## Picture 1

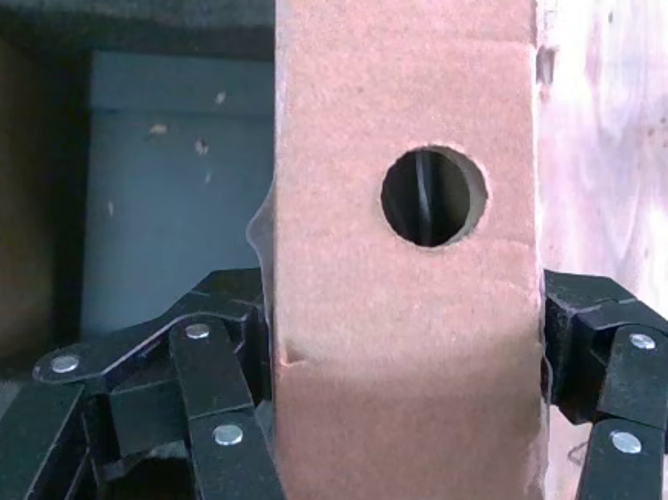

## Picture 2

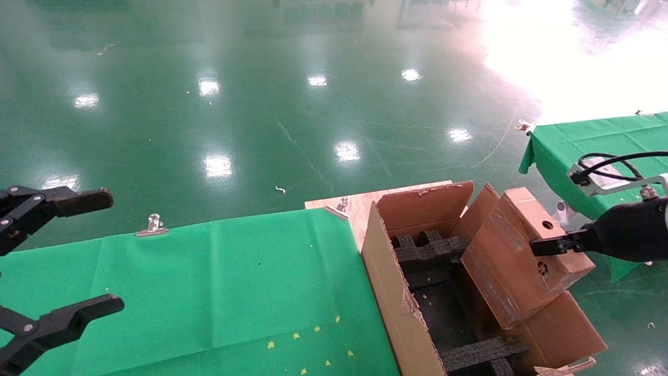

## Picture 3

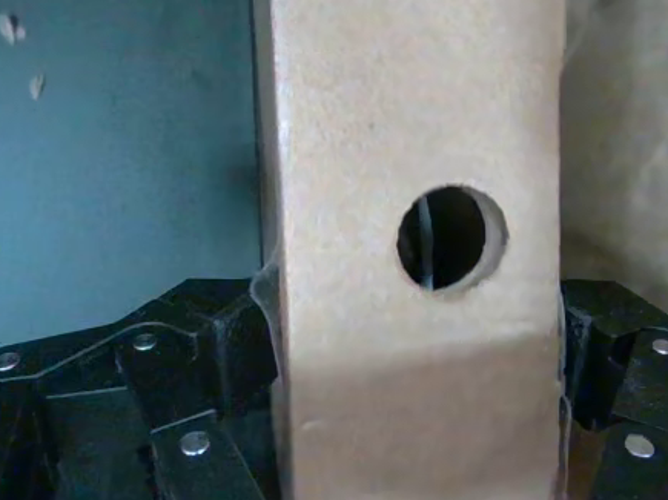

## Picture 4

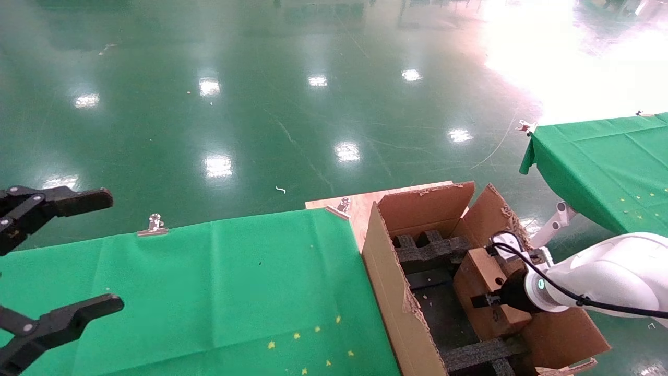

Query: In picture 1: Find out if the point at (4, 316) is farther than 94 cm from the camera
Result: no
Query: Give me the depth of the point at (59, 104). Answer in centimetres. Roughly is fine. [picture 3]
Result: approximately 23 cm
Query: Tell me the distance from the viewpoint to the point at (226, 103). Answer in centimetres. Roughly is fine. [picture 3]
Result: approximately 24 cm
